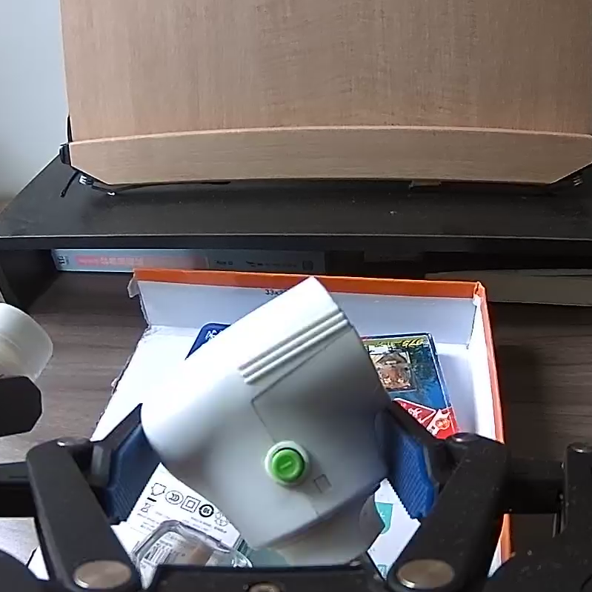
Hey, how wide's the white gadget? Tell me briefly. In reality, the white gadget is 4.5cm wide.
How far back from the lens is the box? Tell me briefly. Measured from the camera, the box is 27.3cm away.
Camera-to-white gadget range? Answer in a sentence. Seen from the camera, the white gadget lies at a depth of 11.0cm.
